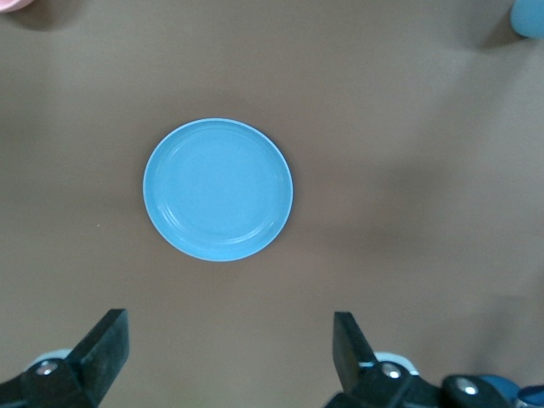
(1) What translation of the gripper, in its own frame, lands the fingertips on the blue plate at (217, 184), in mm?
Solution: 41 millimetres left / 34 millimetres up / 327 millimetres forward
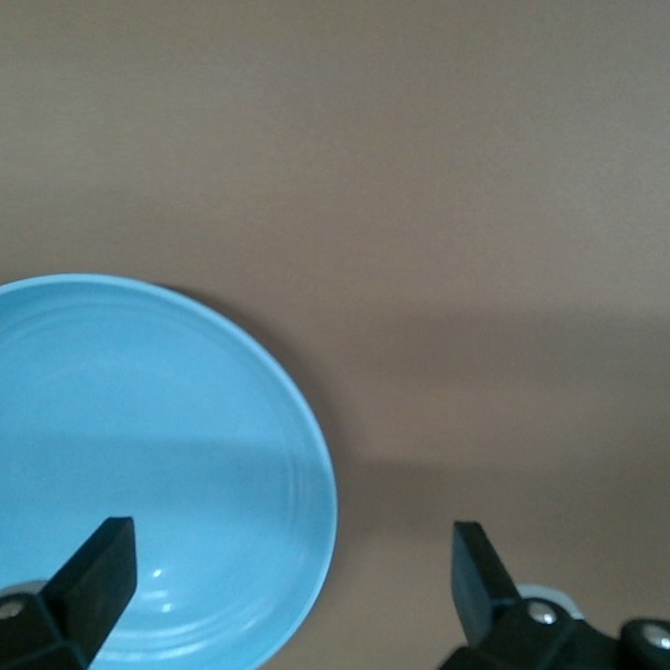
(2) What translation of the gripper, in its own frame, lands the fingertips on the blue plate at (62, 404), in mm?
Solution: 109 millimetres left / 21 millimetres up / 78 millimetres forward
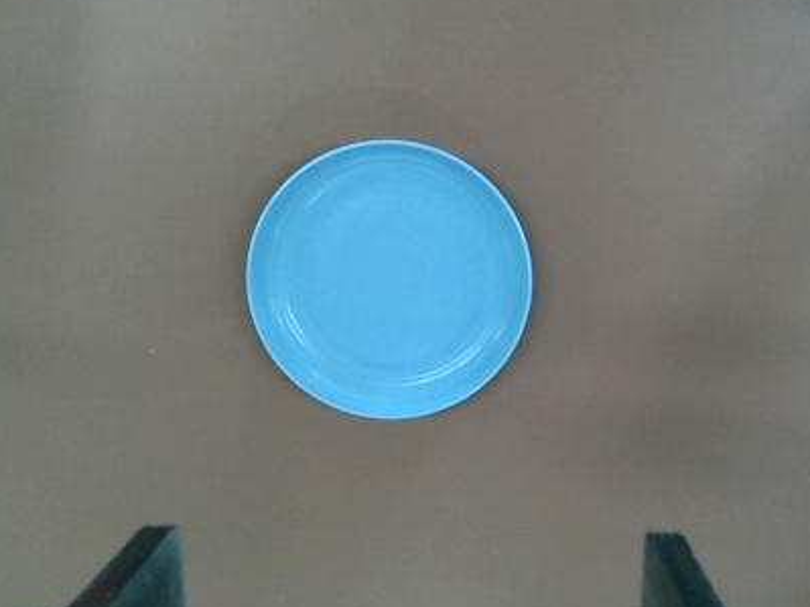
(3) What translation of the gripper, in its own frame, lands the fingertips on the blue plate at (388, 266), in mm?
Solution: 45 millimetres left / 11 millimetres up / 409 millimetres forward
